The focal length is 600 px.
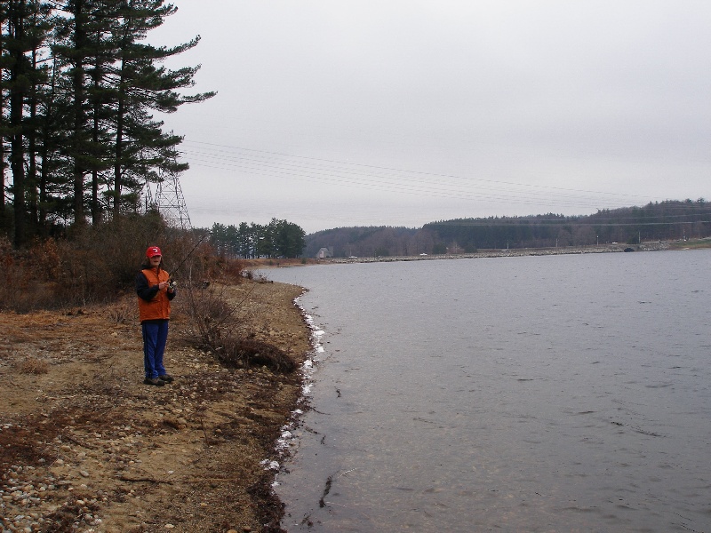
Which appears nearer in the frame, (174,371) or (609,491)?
(609,491)

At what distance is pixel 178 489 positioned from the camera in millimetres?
6293

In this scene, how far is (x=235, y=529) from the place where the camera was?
574cm

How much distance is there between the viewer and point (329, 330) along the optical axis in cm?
2233

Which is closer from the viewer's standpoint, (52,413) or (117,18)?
(52,413)

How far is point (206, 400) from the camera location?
9.45m

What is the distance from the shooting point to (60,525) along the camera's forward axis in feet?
16.1

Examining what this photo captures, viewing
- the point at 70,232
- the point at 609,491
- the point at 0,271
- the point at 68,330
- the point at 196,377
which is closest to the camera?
the point at 609,491

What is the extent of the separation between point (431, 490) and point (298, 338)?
11.8m

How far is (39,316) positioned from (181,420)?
8033mm

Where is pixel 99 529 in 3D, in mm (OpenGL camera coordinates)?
(-2139, -2206, -5051)

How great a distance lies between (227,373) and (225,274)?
80.9ft

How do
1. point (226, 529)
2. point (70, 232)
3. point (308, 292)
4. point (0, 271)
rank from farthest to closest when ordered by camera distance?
point (308, 292) → point (70, 232) → point (0, 271) → point (226, 529)

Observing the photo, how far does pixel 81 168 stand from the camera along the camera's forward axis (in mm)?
24828

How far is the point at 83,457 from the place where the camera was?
6289mm

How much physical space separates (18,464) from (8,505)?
84cm

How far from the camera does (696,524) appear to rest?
6.54m

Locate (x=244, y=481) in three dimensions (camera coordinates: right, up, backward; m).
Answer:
(-1.28, -2.48, -6.97)

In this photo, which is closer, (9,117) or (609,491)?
(609,491)

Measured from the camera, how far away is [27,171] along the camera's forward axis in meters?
25.8

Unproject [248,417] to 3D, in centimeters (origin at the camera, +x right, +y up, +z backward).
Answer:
(-165, -233, -931)

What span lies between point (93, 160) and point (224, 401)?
1643 centimetres

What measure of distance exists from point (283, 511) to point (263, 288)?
33575 mm
